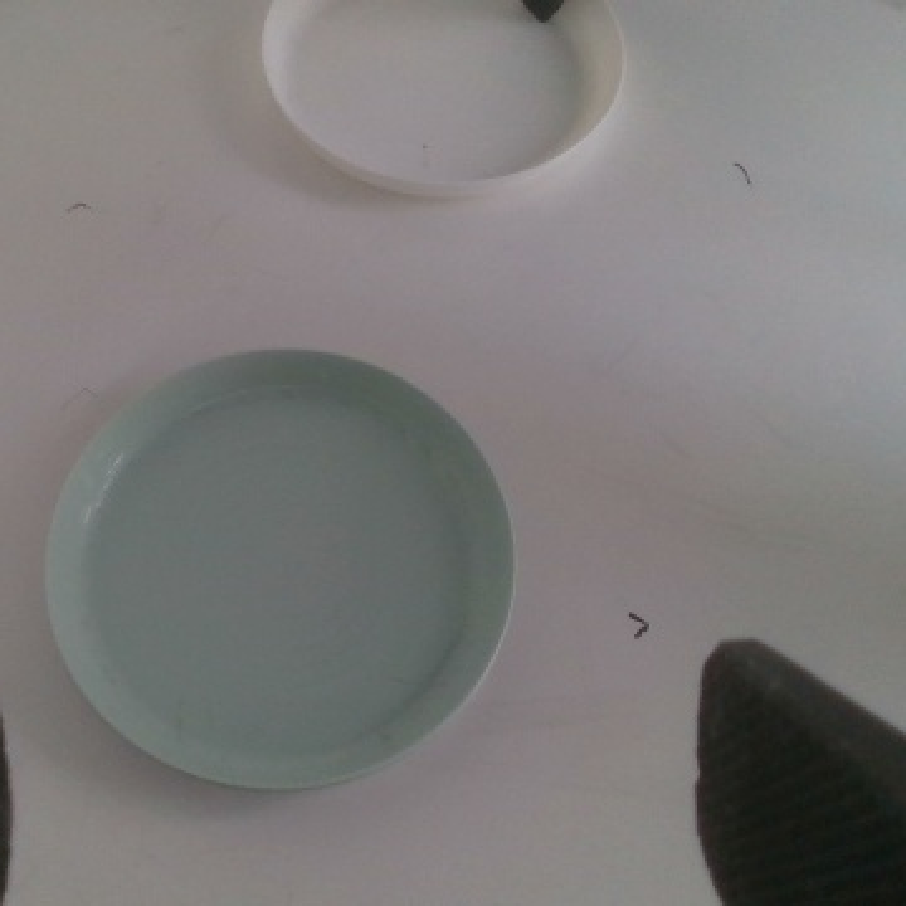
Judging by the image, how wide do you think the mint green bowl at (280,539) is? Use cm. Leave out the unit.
19.3
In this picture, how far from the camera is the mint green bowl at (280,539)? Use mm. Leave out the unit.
488
